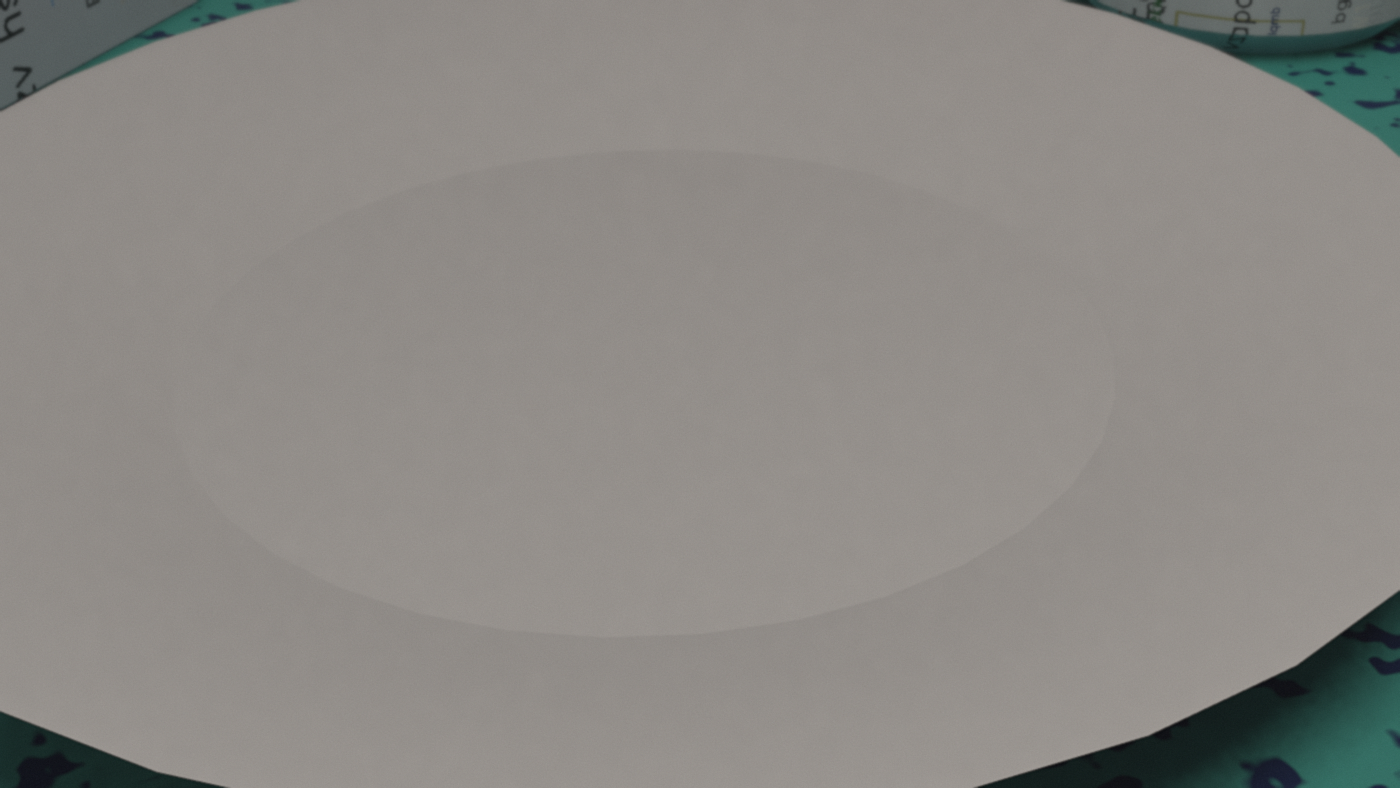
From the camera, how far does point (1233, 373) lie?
11.18 inches

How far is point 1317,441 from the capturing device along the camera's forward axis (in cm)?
26.2

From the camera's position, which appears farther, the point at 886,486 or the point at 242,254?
the point at 242,254

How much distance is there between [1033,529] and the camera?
263mm

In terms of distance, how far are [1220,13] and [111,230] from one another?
0.19 metres

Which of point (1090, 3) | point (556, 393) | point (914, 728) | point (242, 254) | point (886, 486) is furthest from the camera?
point (1090, 3)

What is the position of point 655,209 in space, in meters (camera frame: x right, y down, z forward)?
(-0.007, -0.028, 0.338)

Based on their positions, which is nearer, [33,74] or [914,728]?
[914,728]

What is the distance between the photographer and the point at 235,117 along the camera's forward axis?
349mm

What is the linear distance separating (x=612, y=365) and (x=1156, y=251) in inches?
3.16

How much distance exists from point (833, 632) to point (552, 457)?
0.05 m

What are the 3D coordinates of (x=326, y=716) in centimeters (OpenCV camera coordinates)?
(-3.7, 3.2, 22.1)

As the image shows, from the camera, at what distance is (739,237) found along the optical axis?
330 mm

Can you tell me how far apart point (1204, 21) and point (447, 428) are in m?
0.17

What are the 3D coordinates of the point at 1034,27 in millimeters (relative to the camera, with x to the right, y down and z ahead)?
(55, -60, 363)

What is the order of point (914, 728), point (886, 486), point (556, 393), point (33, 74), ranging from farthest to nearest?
point (33, 74) > point (556, 393) > point (886, 486) > point (914, 728)

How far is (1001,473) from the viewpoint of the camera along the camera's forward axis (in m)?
0.28

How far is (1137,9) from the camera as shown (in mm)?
394

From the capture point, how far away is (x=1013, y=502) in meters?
0.27

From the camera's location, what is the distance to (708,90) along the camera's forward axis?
0.36 m

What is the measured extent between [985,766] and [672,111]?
0.584ft

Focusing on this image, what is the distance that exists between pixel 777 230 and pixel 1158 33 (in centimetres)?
7.4
